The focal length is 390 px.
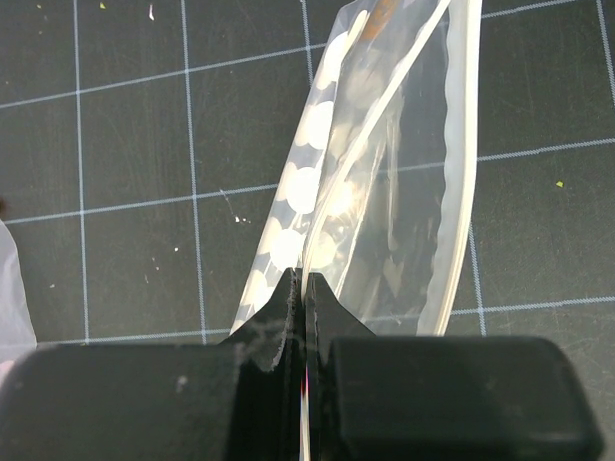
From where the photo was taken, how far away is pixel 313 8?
1.029 feet

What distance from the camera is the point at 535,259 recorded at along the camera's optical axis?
269mm

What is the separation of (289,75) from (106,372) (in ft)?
1.018

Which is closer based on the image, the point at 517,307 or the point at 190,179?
the point at 517,307

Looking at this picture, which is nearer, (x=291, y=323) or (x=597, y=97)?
(x=291, y=323)

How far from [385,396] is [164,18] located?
385 mm

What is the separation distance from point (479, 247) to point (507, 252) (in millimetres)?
19

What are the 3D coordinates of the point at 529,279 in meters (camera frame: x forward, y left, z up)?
(0.268, -0.154, -0.034)

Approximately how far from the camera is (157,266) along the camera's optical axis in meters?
0.318

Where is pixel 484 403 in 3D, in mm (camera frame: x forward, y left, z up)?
(31, -14, -14)

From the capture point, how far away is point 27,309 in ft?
1.081

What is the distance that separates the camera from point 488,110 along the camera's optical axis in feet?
0.930

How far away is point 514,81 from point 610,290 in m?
0.160

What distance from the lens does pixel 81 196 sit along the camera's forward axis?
1.103 feet

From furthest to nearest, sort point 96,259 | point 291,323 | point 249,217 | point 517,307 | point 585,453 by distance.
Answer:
point 96,259, point 249,217, point 517,307, point 291,323, point 585,453

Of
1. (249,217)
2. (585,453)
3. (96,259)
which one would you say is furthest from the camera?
(96,259)

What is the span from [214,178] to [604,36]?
303 mm

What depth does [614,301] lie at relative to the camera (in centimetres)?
25.8

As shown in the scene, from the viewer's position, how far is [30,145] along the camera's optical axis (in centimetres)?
35.0

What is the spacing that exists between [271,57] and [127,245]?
193 millimetres

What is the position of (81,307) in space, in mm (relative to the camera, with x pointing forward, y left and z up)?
(327, 188, -64)

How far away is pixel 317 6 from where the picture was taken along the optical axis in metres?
0.313
